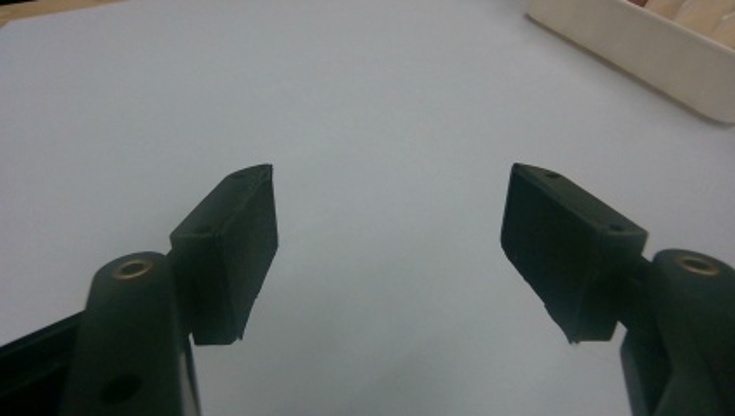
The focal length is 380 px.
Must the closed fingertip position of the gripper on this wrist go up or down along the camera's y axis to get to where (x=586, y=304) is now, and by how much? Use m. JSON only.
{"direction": "down", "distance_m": 0.025}

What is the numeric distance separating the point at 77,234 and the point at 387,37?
0.277 meters

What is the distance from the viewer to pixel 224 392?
0.145 metres

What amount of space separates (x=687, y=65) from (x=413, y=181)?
24.1 centimetres

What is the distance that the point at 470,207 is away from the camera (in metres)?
0.218

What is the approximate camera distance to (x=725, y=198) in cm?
24.5

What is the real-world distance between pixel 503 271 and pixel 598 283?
0.396 ft

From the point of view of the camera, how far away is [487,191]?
0.228m

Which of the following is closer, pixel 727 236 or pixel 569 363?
pixel 569 363

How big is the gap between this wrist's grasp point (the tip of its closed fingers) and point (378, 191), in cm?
11.1

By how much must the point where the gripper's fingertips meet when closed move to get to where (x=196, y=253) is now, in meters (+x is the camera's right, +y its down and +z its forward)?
(-0.039, 0.014, -0.033)

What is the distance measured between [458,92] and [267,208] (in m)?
0.232

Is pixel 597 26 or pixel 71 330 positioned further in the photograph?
pixel 597 26

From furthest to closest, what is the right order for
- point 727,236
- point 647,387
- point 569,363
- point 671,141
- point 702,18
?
point 702,18
point 671,141
point 727,236
point 569,363
point 647,387

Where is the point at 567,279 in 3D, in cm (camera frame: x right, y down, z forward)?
(4.4, 1.6, 8.2)

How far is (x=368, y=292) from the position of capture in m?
0.178

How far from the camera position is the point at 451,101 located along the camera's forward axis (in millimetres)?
283

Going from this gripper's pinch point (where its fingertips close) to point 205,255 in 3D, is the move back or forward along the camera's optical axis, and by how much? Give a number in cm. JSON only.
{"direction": "back", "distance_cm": 3.3}

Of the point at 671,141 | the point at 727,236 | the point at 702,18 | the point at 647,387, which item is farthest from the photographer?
the point at 702,18

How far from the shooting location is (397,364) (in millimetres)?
158

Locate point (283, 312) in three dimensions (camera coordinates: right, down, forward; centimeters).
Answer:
(-3.8, 4.7, 16.8)

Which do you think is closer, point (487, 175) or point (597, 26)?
point (487, 175)

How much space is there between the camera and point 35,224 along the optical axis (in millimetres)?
182

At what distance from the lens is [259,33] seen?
31.8 centimetres

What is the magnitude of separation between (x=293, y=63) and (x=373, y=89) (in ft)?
0.222

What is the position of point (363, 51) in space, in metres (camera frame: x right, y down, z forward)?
(-0.004, -0.132, 0.316)

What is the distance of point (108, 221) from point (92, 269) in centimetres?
2.8
